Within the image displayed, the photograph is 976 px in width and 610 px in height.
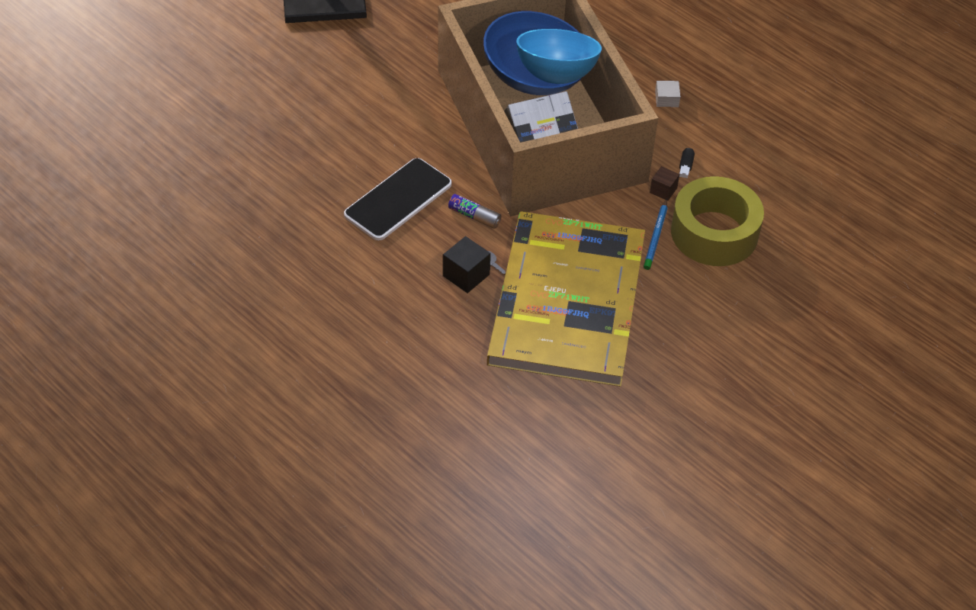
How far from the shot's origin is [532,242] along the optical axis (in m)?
2.005

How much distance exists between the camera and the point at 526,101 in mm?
2099

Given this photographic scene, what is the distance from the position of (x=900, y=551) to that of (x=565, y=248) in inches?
22.21

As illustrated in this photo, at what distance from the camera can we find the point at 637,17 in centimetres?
232.4

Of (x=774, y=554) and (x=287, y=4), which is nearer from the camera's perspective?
(x=774, y=554)

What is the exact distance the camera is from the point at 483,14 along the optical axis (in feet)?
7.108

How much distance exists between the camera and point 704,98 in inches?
87.22

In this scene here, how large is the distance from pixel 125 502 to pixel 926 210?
110.8 cm

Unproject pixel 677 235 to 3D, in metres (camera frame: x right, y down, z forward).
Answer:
(0.247, -0.090, 2.022)

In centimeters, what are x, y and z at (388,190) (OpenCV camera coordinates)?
(-13.3, -15.3, 207.5)

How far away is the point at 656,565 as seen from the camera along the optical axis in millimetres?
1733

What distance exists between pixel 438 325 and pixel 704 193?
15.79 inches

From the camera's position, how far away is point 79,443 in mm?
1816

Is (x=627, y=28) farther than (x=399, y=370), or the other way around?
(x=627, y=28)

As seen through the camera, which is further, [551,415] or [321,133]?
[321,133]

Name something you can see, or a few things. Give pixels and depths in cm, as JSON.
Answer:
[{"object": "block", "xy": [667, 93], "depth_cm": 219.2}, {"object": "bowl", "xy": [557, 54], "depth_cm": 213.1}]

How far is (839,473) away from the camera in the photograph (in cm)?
181.7

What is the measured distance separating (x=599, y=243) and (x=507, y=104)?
0.985 feet
